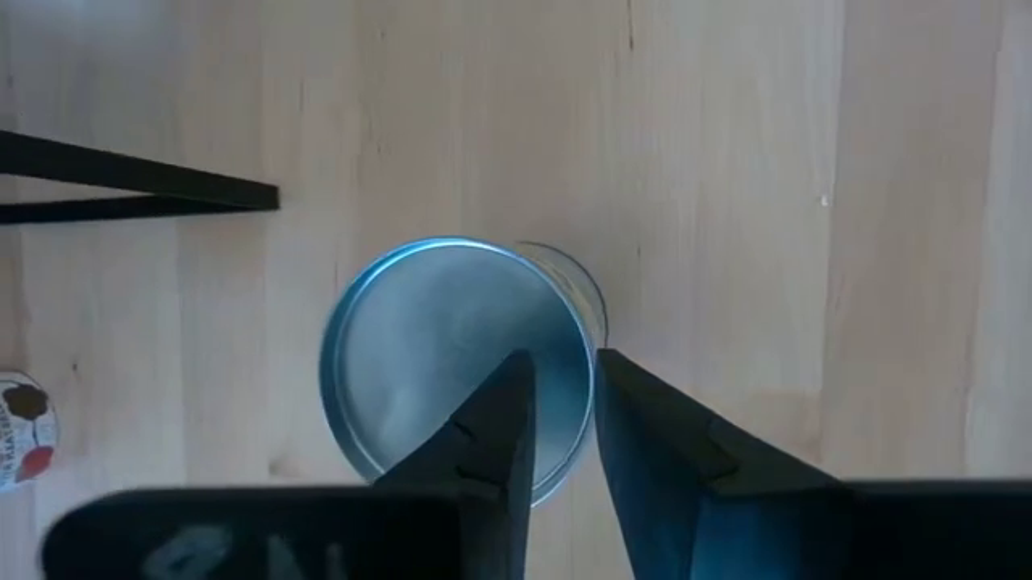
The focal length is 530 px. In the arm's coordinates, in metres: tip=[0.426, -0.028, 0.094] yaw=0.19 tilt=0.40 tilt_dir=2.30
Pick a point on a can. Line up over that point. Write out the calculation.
Can: pixel (26, 405)
Going straight down, the gripper lands at: (572, 367)
Gap right in the picture ≈ -0.287 m
Gap up in the picture ≈ -0.047 m
Picture right, in the arm's axes = (cos(yaw), sin(yaw)) = (cos(0.19), sin(0.19)) = (0.982, 0.189)
Picture up, in the arm's axes = (-sin(yaw), cos(yaw)) = (-0.189, 0.982)
Move = gap right * picture right + gap up * picture up = -0.287 * (0.982, 0.189) + (-0.047) * (-0.189, 0.982) = (-0.273, -0.100) m
Goal = tip + move = (0.426, -0.028) + (-0.273, -0.100) = (0.153, -0.128) m
Distance to move = sqrt((-0.273)^2 + (-0.100)^2) = 0.291 m
Lined up before moving (within 0.02 m)? 0.291 >= 0.02, so no
